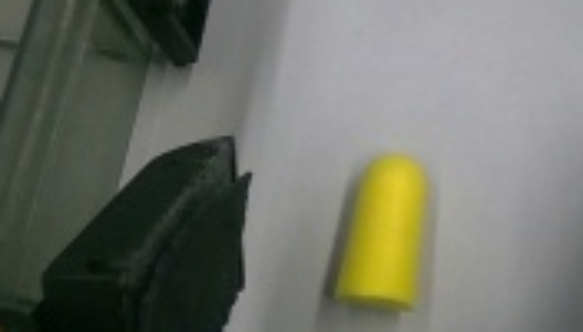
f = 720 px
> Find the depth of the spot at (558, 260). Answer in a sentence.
The spot at (558, 260) is at a depth of 4.6 in.
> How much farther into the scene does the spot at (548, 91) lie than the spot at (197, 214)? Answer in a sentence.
The range offset of the spot at (548, 91) beyond the spot at (197, 214) is 1.8 in.
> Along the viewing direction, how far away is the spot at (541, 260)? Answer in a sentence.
From the lens, the spot at (541, 260) is about 4.7 in away.
